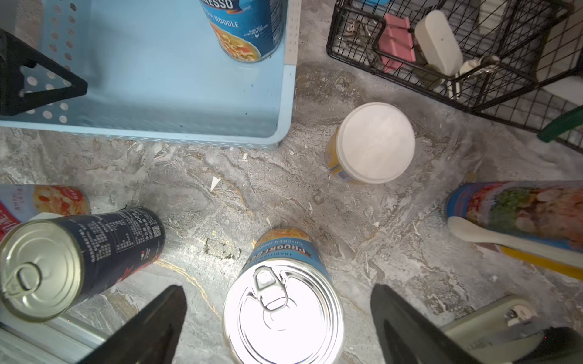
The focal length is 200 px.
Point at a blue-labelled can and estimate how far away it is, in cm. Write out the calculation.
Pixel: (282, 302)
Edge pixels: (226, 296), (338, 296)
Span in pixels = 338 - 226 = 112 px
Actual span ≈ 7.9 cm
Depth = focal length × actual span / span in pixels = 200 × 7.9 / 112 = 14.1 cm
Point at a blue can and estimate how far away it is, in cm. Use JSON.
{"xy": [246, 21], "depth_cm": 19.4}
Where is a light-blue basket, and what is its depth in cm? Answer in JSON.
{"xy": [171, 90], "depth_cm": 26.8}
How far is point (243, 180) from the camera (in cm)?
25.9
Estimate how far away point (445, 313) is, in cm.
23.9
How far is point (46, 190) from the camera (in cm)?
23.7
